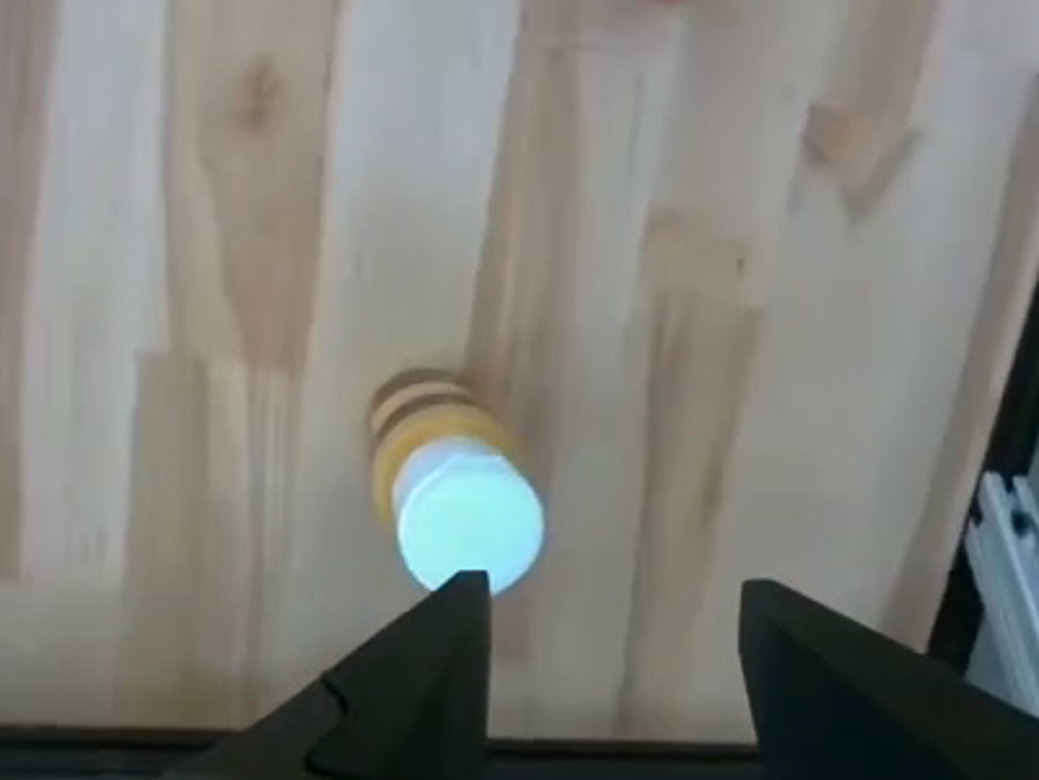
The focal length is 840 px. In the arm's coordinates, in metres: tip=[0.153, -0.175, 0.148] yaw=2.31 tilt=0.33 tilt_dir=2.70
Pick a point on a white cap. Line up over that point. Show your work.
White cap: at (467, 504)
Going straight down, the gripper lands at: (520, 515)
Error right in the picture: about -0.009 m
Error up in the picture: about 0.003 m
Picture right, in the arm's axes = (cos(yaw), sin(yaw)) = (cos(2.31), sin(2.31)) = (-0.674, 0.739)
Picture up, in the arm's axes = (-sin(yaw), cos(yaw)) = (-0.739, -0.674)
Move = error right * picture right + error up * picture up = -0.009 * (-0.674, 0.739) + 0.003 * (-0.739, -0.674) = (0.004, -0.009) m
Goal = tip + move = (0.153, -0.175) + (0.004, -0.009) = (0.157, -0.184) m
Distance to move = sqrt(0.004^2 + (-0.009)^2) = 0.010 m
Lined up before moving (within 0.02 m)? 0.010 < 0.02, so yes
